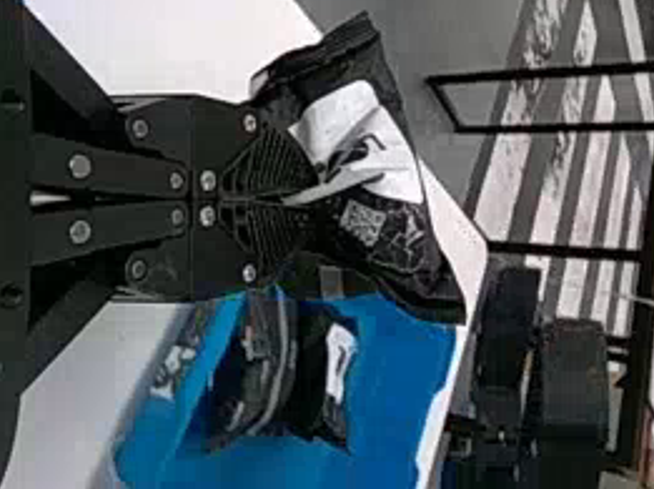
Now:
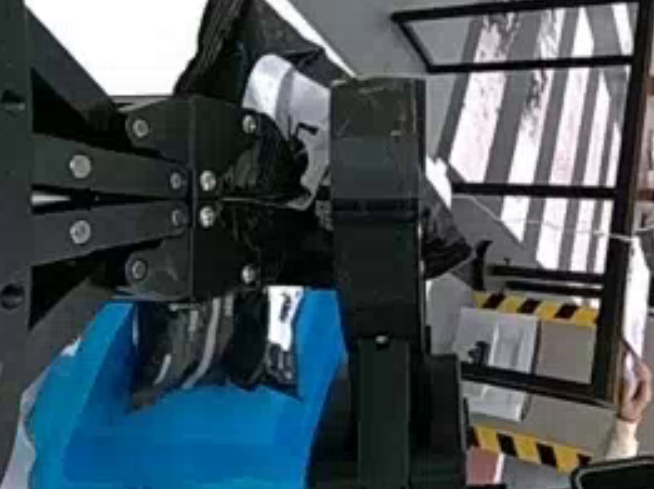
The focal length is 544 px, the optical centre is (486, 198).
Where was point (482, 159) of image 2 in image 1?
[505, 218]
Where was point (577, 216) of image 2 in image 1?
[597, 278]
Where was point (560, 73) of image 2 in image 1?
[582, 136]
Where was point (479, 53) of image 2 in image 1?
[507, 116]
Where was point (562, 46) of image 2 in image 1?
[585, 111]
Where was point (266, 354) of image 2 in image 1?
[324, 406]
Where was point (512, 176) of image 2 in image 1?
[534, 236]
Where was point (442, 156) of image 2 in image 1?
[467, 214]
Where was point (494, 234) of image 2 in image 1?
hidden
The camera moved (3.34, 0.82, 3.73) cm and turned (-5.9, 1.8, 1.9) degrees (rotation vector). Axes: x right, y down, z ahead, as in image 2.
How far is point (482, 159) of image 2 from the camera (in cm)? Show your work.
In image 1: (505, 218)
Lens distortion: small
Without the rotation = (505, 218) rotated by (5.9, -1.8, -1.9) degrees = (488, 162)
Shift in x = 488 - 482 = 6 px, too small to triangulate
Depth ≈ 289.6 cm
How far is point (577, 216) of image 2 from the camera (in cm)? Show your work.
In image 1: (597, 278)
Lens distortion: small
Without the rotation = (597, 278) rotated by (5.9, -1.8, -1.9) degrees = (580, 218)
Shift in x = 580 - 577 = 3 px, too small to triangulate
Depth ≈ 475.0 cm
